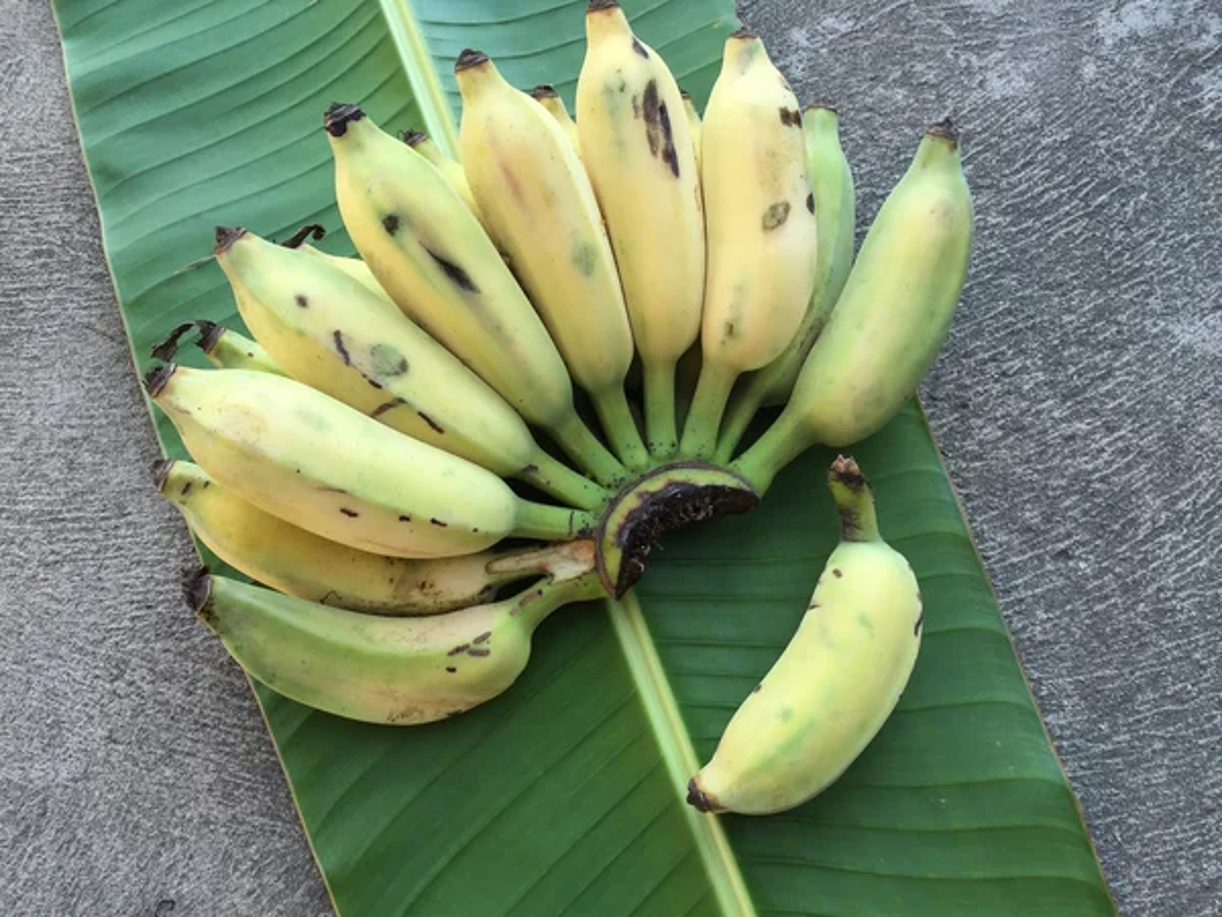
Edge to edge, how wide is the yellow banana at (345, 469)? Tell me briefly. That'd be about 37 millimetres.
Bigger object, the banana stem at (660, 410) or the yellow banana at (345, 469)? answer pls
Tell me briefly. The yellow banana is bigger in reality.
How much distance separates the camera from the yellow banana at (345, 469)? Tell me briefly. 447 millimetres.
